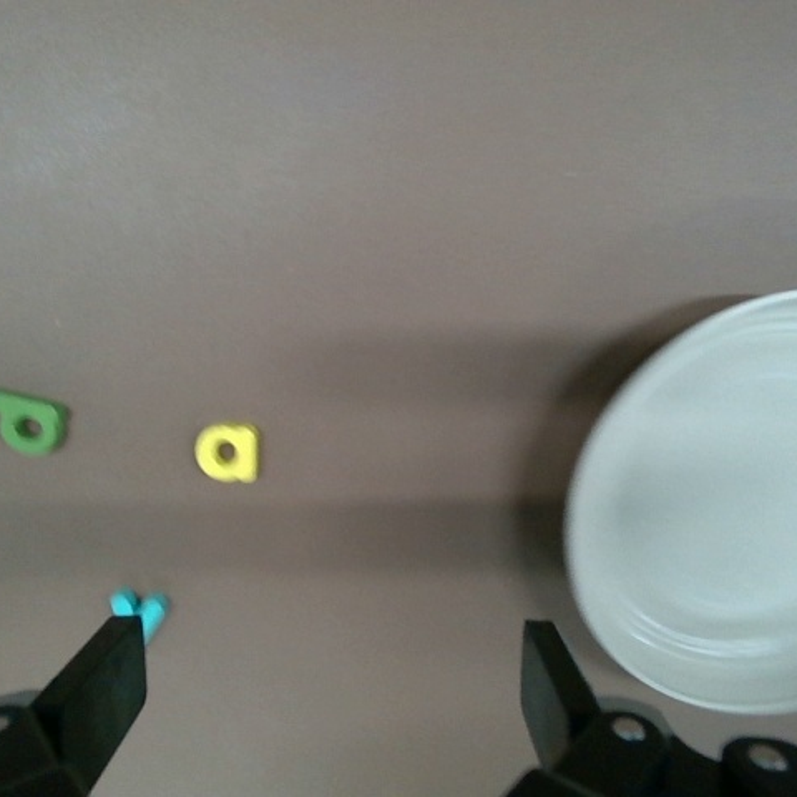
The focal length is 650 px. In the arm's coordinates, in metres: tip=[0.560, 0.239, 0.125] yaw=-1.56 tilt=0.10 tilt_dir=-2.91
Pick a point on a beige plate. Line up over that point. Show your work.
Beige plate: at (761, 497)
Where the gripper would land: (348, 472)
Offset right in the image ≈ 0.192 m
Offset up in the image ≈ -0.015 m
Image right, in the arm's axes = (cos(yaw), sin(yaw)) = (cos(-1.56), sin(-1.56)) = (0.011, -1.000)
Image up, in the arm's axes = (-sin(yaw), cos(yaw)) = (1.000, 0.011)
Move = offset right × image right + offset up × image up = 0.192 × (0.011, -1.000) + (-0.015) × (1.000, 0.011) = (-0.013, -0.192) m
Target = tip + move = (0.560, 0.239) + (-0.013, -0.192) = (0.547, 0.047) m
Length of the move = √((-0.013)² + (-0.192)²) = 0.192 m
Already lined up (within 0.02 m)? 0.192 ≥ 0.02, so no
